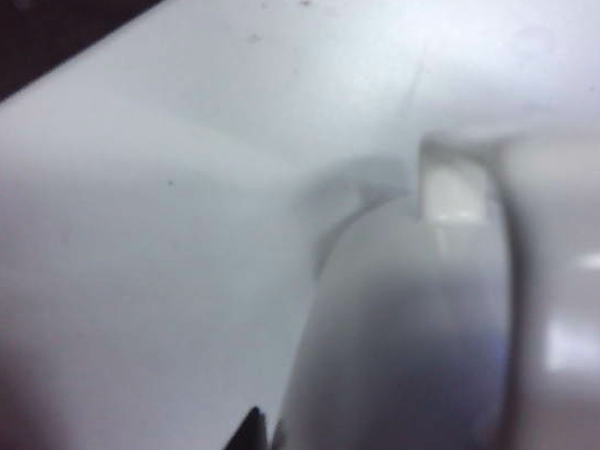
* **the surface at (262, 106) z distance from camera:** 151 mm.
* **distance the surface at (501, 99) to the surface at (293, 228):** 76 mm.
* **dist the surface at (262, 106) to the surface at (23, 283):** 88 mm.
